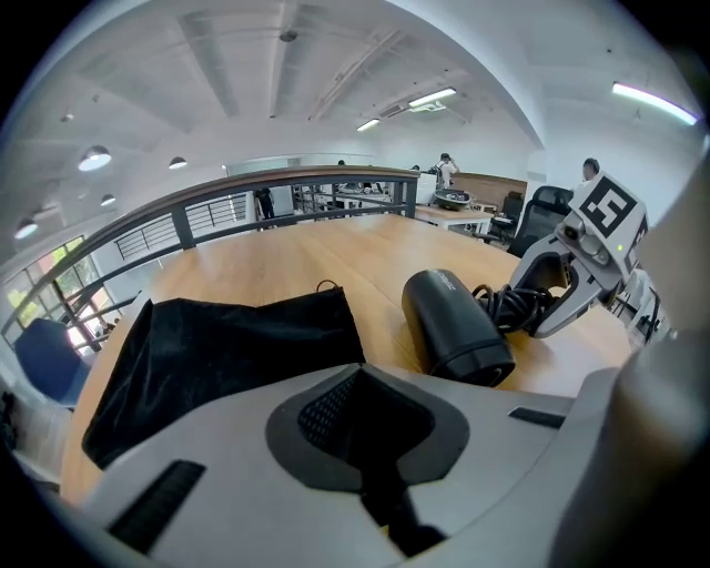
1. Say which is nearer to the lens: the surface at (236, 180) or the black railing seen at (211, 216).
The surface at (236, 180) is nearer.
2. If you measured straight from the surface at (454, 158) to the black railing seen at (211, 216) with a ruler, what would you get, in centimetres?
Straight line: 718.2 centimetres.
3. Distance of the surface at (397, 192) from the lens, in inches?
About 42.0 inches.
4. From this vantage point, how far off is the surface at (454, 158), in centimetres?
Depth: 333.3 centimetres.
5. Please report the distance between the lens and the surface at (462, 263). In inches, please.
Its depth is about 13.3 inches.
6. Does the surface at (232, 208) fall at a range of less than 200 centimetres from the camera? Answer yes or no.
No
